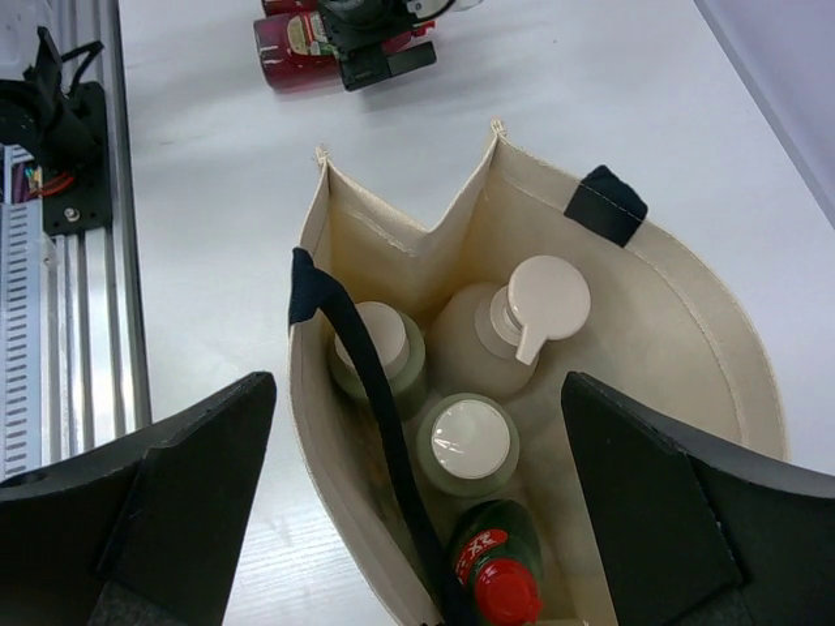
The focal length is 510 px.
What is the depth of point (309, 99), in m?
0.593
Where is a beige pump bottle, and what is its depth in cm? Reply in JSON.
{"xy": [522, 326], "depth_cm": 28.3}
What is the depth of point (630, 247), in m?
0.274
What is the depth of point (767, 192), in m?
0.533
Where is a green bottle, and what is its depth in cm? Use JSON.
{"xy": [502, 574], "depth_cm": 24.9}
